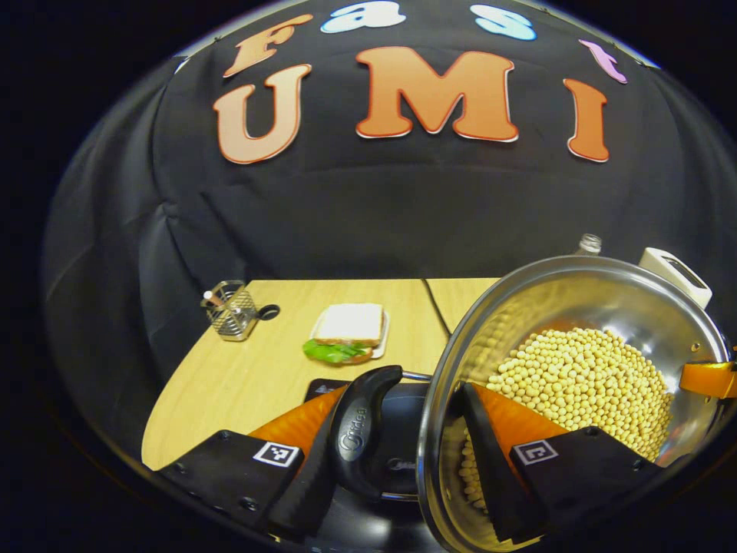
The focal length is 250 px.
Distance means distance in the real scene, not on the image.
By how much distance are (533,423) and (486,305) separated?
8.2cm

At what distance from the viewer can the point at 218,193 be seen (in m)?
0.570

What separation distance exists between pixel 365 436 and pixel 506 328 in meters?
0.129

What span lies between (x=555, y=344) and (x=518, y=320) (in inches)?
1.92

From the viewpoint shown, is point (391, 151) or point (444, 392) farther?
point (391, 151)

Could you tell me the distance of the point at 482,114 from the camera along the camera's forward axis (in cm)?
36.4

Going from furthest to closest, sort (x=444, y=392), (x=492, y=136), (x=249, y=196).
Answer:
(x=249, y=196) → (x=492, y=136) → (x=444, y=392)

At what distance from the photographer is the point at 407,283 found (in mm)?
624

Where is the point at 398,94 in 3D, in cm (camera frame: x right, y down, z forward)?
(4.3, -42.0, 36.6)

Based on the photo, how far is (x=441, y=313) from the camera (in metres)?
0.495

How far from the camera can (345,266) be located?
0.672 meters

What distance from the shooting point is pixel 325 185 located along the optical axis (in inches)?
20.92

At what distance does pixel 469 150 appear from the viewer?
42.6 cm

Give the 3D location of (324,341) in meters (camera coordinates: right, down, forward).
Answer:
(-0.077, 0.124, 0.401)

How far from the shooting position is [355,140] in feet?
1.494

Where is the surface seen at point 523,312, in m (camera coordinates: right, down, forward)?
(0.113, 0.031, 0.154)

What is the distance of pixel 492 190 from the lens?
1.551 feet

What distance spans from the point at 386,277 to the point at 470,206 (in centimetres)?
31.0

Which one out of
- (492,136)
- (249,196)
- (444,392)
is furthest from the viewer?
(249,196)

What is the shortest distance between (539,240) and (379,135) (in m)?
0.493

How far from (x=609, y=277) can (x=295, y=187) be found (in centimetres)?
60.9

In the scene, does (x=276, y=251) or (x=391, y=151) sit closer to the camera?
(x=391, y=151)

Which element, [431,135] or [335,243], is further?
[335,243]
